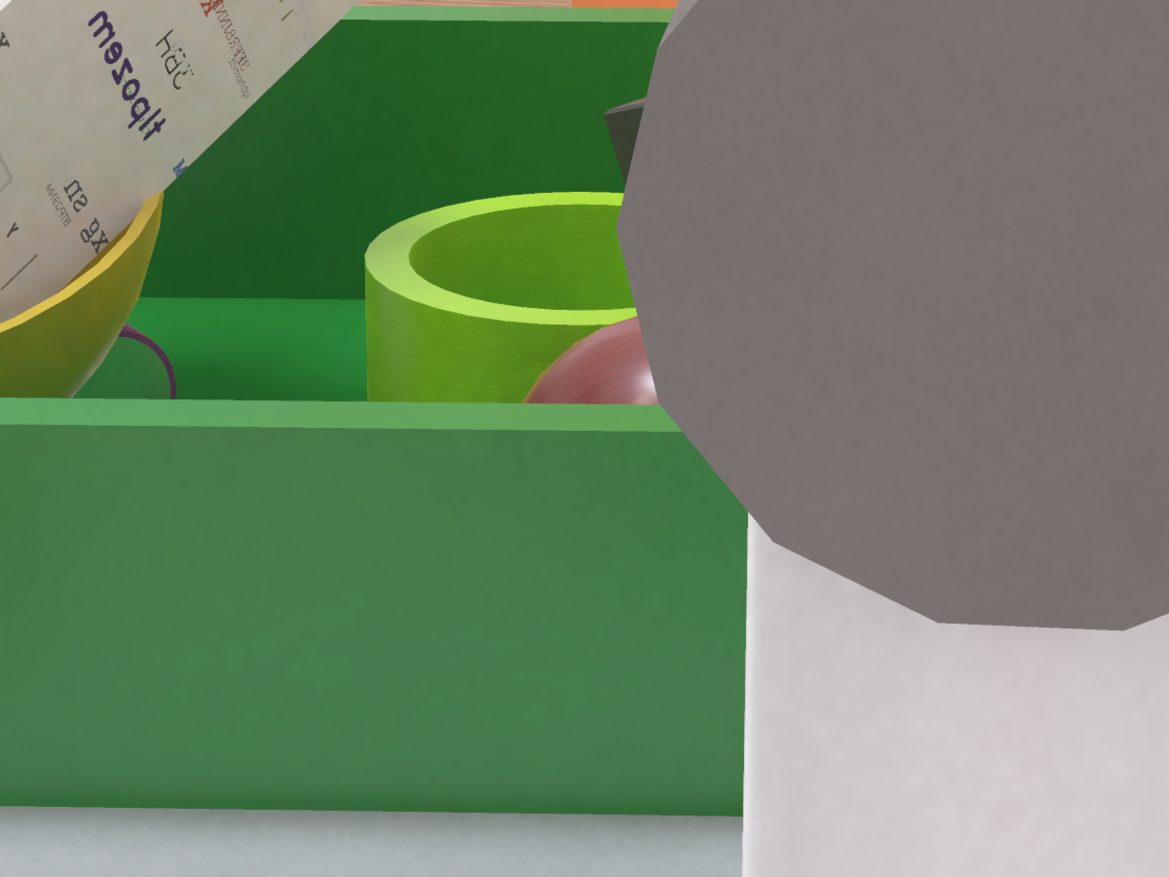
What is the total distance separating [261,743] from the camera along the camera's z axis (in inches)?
28.86

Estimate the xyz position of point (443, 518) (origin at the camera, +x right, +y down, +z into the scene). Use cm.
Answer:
(-2.5, 1.4, 71.7)

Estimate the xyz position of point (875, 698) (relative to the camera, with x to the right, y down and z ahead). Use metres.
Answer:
(0.034, 0.031, 0.474)

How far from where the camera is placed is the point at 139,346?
0.886 metres

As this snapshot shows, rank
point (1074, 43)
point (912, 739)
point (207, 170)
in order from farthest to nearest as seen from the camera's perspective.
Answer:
point (207, 170), point (912, 739), point (1074, 43)

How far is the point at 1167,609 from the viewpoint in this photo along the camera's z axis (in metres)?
0.444

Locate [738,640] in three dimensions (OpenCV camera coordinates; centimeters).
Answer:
(2.8, 3.6, 72.3)

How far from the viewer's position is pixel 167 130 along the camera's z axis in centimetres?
83.2

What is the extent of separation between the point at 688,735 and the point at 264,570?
8.3cm

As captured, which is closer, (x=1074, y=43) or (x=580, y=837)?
(x=1074, y=43)

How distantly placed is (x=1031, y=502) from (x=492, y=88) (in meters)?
0.555

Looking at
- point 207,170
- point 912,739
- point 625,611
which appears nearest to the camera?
point 912,739

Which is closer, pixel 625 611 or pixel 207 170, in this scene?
pixel 625 611

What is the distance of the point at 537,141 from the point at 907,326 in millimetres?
558

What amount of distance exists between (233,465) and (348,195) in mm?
289

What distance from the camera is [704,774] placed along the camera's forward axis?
733mm

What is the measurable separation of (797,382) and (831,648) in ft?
0.157

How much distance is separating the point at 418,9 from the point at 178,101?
0.168 metres

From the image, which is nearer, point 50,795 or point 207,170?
point 50,795

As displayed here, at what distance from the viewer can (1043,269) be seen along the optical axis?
43.3 centimetres

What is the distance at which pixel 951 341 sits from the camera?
437 millimetres

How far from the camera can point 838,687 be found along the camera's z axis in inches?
18.78

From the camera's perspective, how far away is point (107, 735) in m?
0.733
